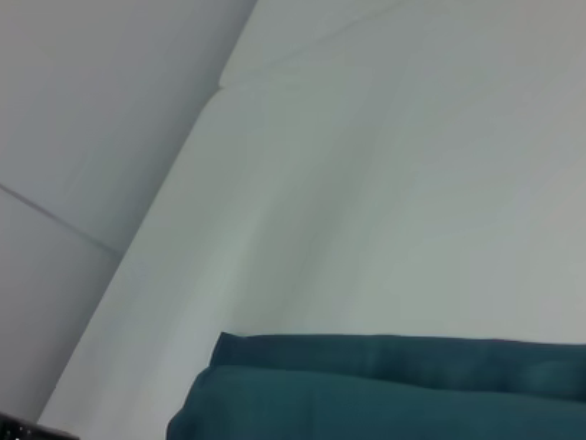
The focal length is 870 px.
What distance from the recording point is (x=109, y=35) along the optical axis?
1.004 meters

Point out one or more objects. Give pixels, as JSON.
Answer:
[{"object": "table", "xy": [470, 141]}]

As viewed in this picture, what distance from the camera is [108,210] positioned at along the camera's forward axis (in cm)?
101.6

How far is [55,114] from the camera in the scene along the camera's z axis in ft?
3.214

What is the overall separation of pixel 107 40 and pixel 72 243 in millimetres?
238

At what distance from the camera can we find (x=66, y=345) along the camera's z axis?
1007mm

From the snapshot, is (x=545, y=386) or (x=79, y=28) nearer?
(x=545, y=386)

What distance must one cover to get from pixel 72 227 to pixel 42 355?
0.152 meters

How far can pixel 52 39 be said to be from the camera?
0.974 m

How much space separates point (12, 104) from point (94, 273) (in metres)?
0.215

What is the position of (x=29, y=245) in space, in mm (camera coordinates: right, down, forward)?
(-299, 29, 977)

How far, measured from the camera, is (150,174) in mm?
1037

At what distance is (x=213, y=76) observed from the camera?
1.065m

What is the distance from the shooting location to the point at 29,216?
97.4 cm

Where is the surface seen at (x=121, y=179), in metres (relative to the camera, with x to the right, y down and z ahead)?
(-0.203, -0.049, 1.021)

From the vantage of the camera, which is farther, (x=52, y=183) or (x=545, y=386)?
(x=52, y=183)

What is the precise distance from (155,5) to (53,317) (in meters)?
0.385
